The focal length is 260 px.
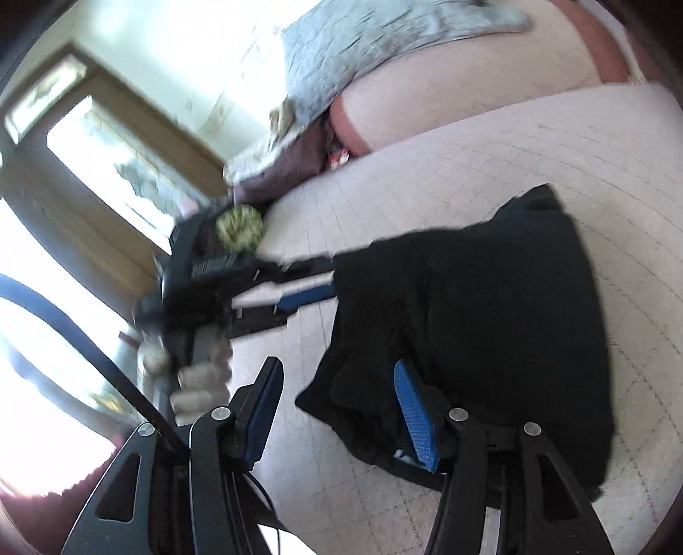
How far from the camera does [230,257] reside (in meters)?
0.183

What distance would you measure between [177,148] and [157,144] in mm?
126

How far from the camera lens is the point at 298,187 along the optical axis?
80.2 centimetres

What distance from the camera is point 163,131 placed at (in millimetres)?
1013

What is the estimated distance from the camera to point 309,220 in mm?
564

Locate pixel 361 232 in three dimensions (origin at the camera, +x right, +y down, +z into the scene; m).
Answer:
(0.034, -0.091, 0.382)

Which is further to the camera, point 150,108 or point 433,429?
point 150,108

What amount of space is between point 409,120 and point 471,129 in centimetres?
19.4

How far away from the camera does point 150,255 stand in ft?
3.393

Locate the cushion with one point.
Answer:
(512, 150)

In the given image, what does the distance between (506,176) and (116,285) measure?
140.2cm

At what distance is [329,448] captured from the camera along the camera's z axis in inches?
7.58

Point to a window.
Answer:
(107, 150)

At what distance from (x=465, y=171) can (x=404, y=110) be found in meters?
0.324

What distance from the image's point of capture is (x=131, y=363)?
38.30 inches

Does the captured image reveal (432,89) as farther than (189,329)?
Yes

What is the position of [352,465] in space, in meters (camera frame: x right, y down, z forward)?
(0.011, 0.131, 0.170)

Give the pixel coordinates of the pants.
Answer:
(491,320)

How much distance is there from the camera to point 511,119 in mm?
287

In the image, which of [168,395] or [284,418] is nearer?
[168,395]
